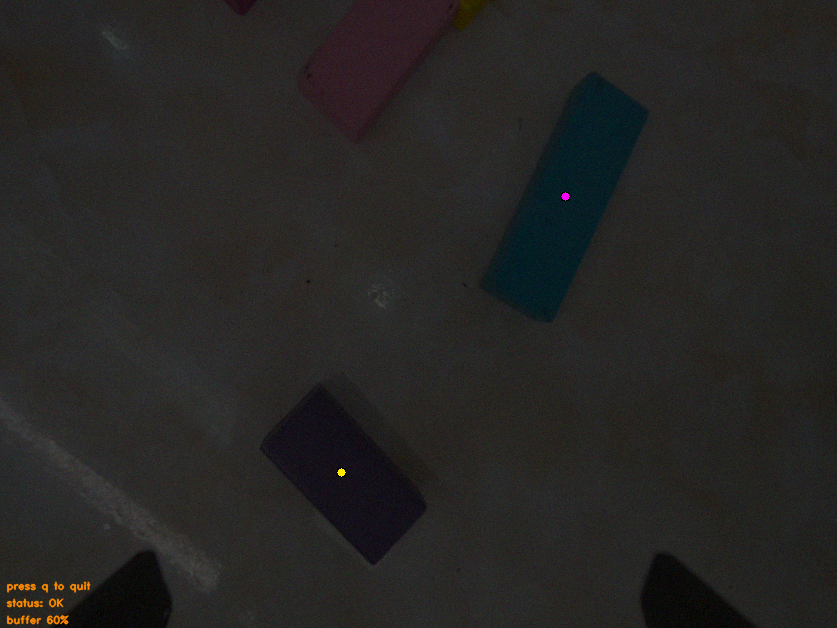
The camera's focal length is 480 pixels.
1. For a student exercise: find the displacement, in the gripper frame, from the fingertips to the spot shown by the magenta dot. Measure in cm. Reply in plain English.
It needs 6.0 cm to the right, 4.4 cm up and 12.9 cm forward.
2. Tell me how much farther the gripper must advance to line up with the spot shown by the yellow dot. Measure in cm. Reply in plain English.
Something like 7.4 cm.
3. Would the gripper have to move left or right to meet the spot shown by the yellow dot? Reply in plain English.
My answer: left.
